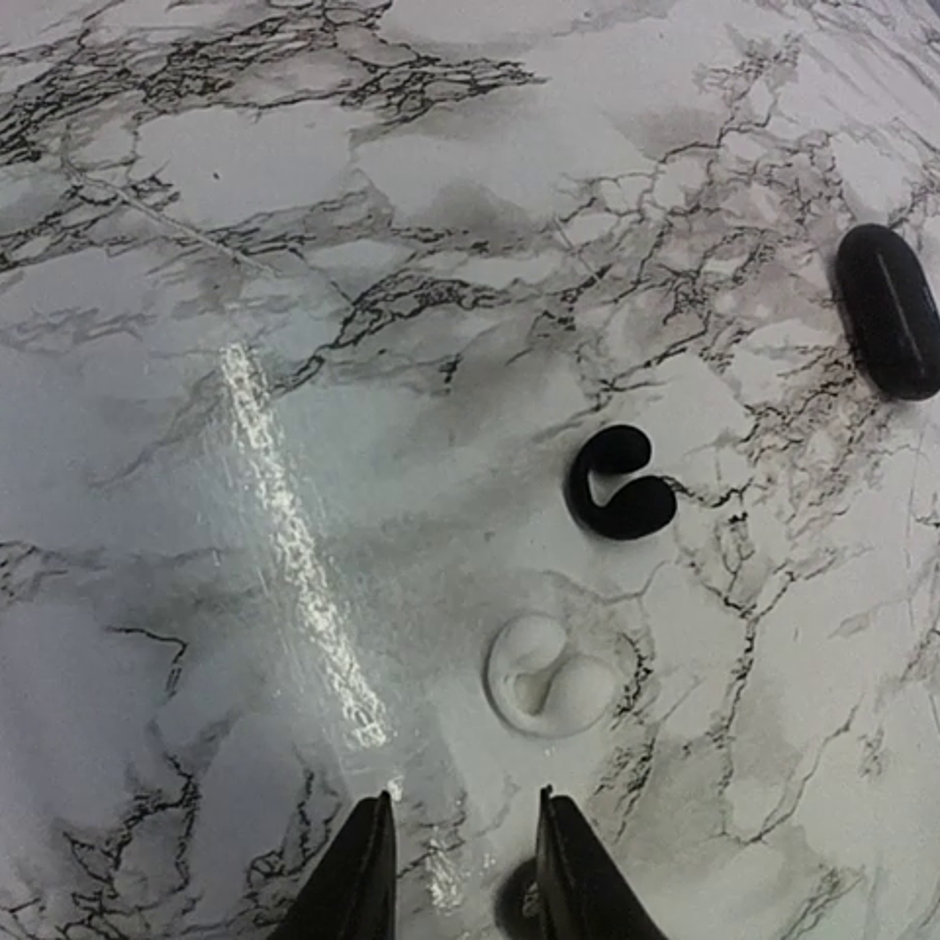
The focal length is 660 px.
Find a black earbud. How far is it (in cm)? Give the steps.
Pixel: (641, 508)
Edges: (591, 437), (640, 538)
Span in pixels = √((640 - 591)² + (538 - 437)²) = 112 px
Actual span ≈ 2.5 cm
Distance = focal length × actual span / span in pixels = 660 × 2.5 / 112 = 14.7 cm
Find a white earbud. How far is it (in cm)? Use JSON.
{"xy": [529, 655], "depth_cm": 13.8}
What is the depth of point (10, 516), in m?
0.113
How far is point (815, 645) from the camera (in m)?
0.163
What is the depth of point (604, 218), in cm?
17.6
